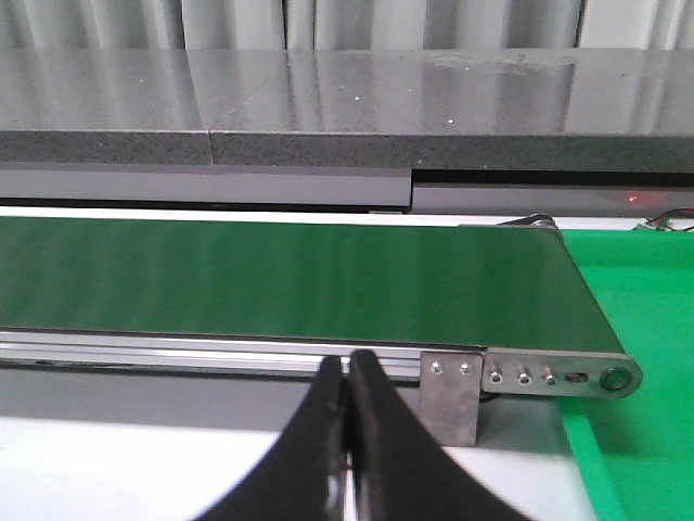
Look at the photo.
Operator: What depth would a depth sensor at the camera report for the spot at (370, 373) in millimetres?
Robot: 101
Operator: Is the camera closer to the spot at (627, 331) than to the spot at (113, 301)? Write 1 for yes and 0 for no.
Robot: 0
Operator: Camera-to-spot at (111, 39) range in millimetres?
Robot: 1206
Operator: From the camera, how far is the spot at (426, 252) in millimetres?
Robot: 386
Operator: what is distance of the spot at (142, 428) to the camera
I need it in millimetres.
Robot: 337
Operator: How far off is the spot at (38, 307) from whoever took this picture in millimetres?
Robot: 332
